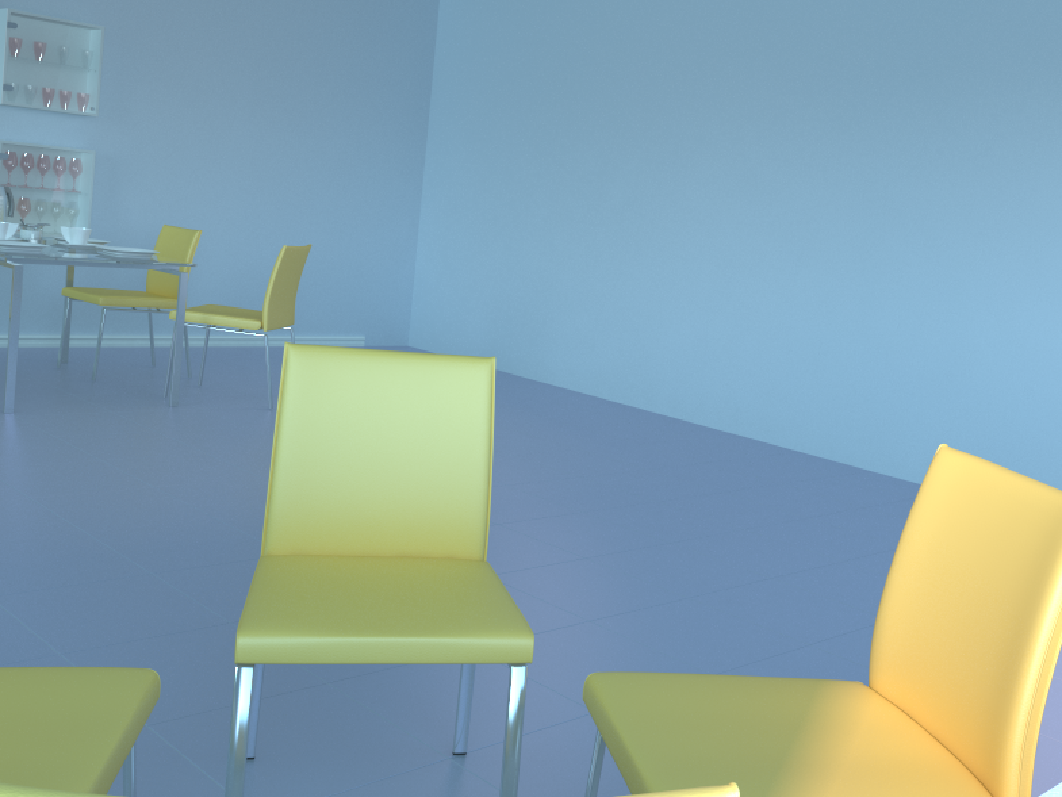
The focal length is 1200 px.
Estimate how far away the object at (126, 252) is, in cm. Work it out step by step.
Endpoints: (97, 249), (155, 255)
Physical size ≈ 24.7 cm
Apparent size = √((155 − 97)² + (255 − 249)²) = 58 px
Depth = focal length × physical size / apparent size = 1200 × 24.7 / 58 = 511.0 cm
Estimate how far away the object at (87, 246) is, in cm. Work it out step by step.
Endpoints: (56, 244), (106, 244)
Physical size ≈ 21.5 cm
Apparent size = 106 − 56 = 50 px
Depth = focal length × physical size / apparent size = 1200 × 21.5 / 50 = 516.0 cm
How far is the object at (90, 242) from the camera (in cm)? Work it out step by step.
Endpoints: (53, 240), (109, 243)
Physical size ≈ 25.3 cm
Apparent size = √((109 − 53)² + (243 − 240)²) = 56 px
Depth = focal length × physical size / apparent size = 1200 × 25.3 / 56 = 542.1 cm
